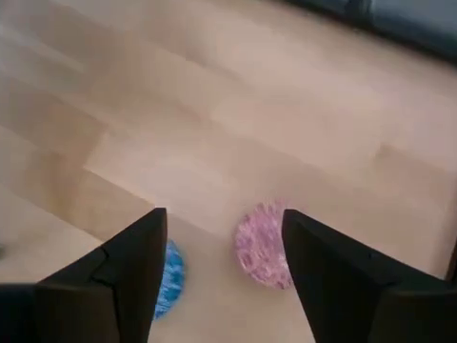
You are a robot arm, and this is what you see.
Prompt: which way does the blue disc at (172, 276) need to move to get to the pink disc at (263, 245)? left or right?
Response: right

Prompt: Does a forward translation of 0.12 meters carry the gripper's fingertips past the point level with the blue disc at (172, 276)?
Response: yes

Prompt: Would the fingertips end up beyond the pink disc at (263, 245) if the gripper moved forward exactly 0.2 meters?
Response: yes

